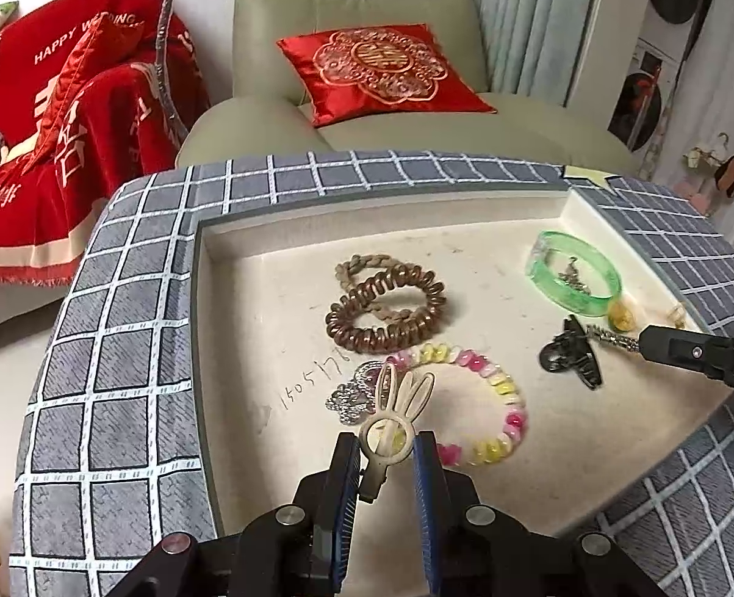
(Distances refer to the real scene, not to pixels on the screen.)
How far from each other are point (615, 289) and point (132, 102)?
789mm

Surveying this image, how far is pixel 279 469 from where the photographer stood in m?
0.141

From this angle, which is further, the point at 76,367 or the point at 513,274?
the point at 513,274

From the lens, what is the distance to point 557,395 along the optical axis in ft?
0.561

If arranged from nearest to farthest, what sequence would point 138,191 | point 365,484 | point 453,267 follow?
point 365,484
point 453,267
point 138,191

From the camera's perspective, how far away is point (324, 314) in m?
0.201

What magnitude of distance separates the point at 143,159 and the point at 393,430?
2.399 feet

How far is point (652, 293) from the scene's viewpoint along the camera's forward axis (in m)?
0.217

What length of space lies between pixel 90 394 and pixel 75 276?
113 mm

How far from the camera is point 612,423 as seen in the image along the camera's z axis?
0.525ft

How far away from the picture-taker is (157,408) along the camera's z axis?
0.159 meters

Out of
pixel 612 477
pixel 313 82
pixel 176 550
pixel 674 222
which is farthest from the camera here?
pixel 313 82

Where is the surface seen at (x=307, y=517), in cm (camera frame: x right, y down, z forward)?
(-1.4, 4.9, 7.3)

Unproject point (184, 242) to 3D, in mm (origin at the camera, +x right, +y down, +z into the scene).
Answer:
(-131, -43, 247)

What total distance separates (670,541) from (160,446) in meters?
0.259

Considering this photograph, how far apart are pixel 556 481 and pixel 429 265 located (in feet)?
0.478

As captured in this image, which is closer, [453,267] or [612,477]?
[612,477]

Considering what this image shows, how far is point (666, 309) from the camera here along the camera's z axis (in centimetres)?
20.6

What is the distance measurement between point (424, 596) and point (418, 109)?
2.668ft

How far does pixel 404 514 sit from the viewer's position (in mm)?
130

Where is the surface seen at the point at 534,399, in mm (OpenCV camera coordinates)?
(83, 49, 169)

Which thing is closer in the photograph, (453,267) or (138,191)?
(453,267)

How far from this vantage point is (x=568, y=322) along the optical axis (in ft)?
0.624
